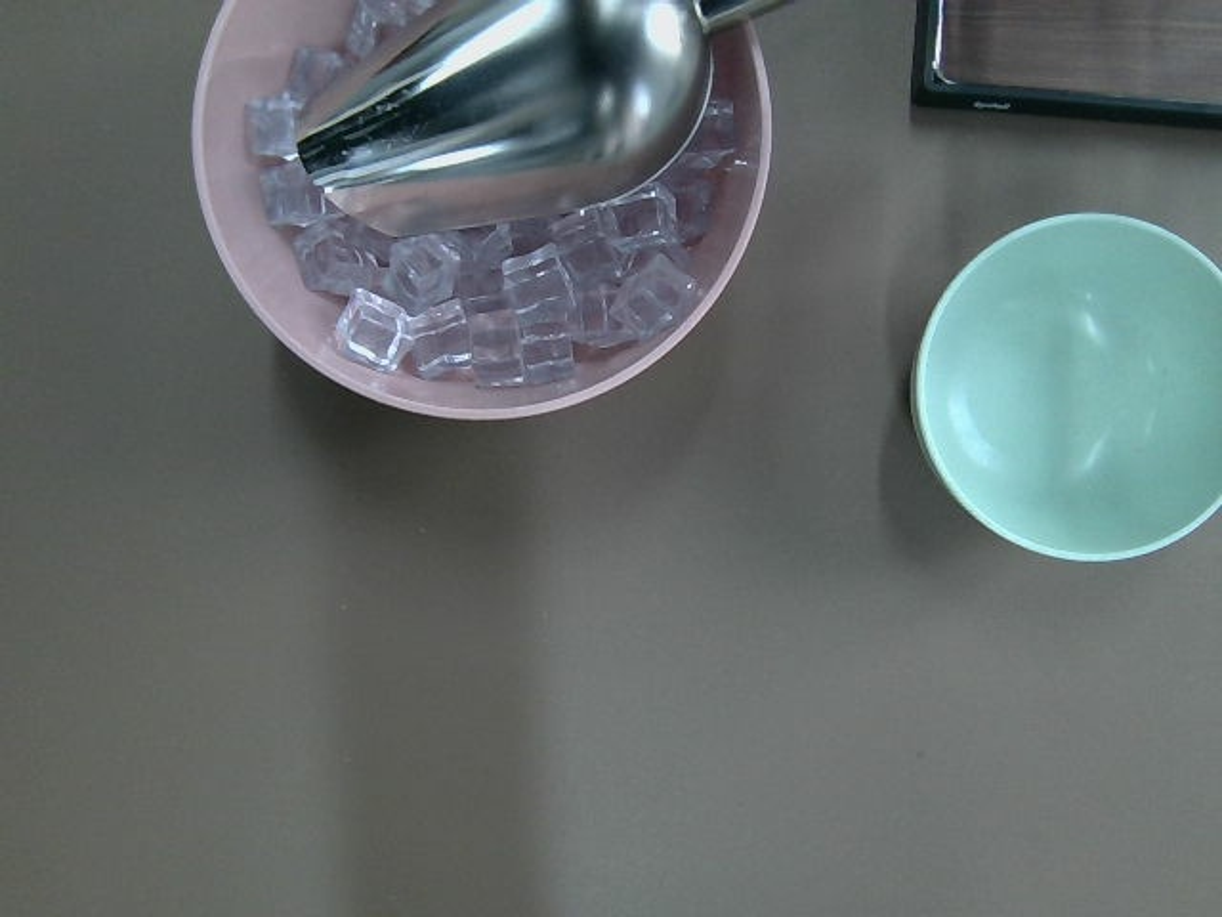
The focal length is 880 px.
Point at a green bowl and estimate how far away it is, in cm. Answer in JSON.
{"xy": [1066, 373], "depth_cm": 38.3}
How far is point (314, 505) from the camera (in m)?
0.395
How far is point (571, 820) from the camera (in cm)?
39.2
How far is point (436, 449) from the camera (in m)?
0.395
